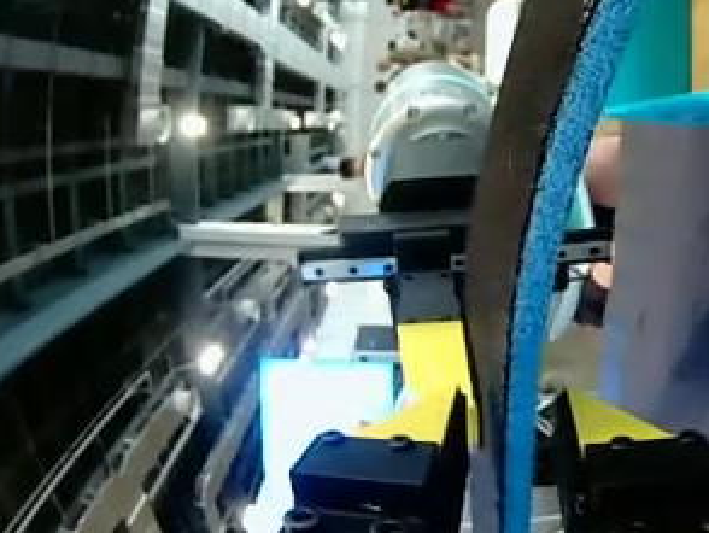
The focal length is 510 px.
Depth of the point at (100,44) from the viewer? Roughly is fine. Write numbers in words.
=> five hundred thirty-six centimetres
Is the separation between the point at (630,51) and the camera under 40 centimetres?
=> no
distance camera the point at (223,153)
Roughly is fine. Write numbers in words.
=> seven hundred ninety centimetres
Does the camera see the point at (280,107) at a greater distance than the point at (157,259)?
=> yes
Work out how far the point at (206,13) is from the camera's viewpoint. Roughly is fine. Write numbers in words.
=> six hundred forty-eight centimetres
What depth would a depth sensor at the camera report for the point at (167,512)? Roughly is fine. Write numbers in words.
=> six hundred seventy-two centimetres
